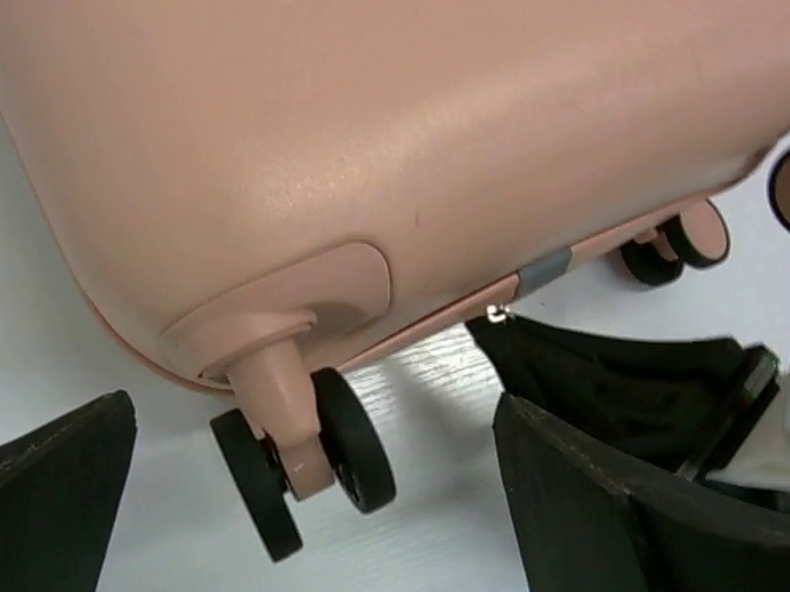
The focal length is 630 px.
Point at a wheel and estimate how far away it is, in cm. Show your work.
Position in the image: (351, 441)
Opposite edges: (322, 369), (378, 508)
Span in pixels = sqrt((378 - 322)^2 + (508 - 369)^2) = 150 px
Real span ≈ 5.1 cm
Depth = focal length * real span / span in pixels = 630 * 5.1 / 150 = 21.4 cm
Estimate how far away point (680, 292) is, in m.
0.468
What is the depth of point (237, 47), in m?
0.186
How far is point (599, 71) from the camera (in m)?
0.210
